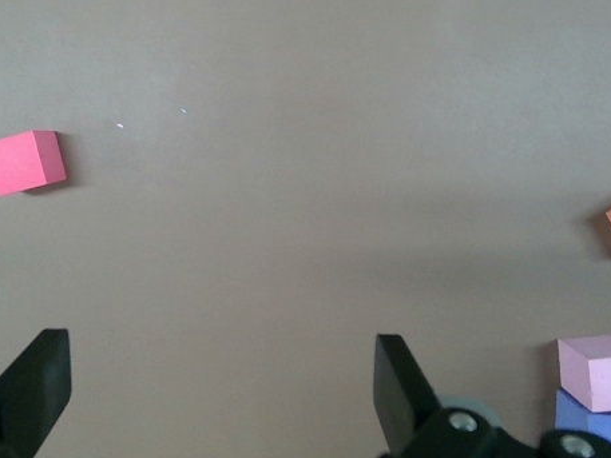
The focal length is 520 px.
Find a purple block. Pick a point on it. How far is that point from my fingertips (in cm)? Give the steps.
Where the fingertips would meet: pixel (223, 360), depth ≈ 16.4 cm
Purple block: pixel (603, 371), depth ≈ 55.0 cm
Forward = object depth - fingertip depth = 55.0 - 16.4 = 38.6 cm
Right of the fingertips ≈ 38.3 cm
Down from the fingertips ≈ 16.0 cm
Straight-line distance = √(forward² + right² + down²) = √(38.6² + 38.3² + 16.0²) = 56.7 cm
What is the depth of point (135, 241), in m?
0.616
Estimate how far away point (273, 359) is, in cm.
62.1
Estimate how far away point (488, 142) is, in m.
0.605
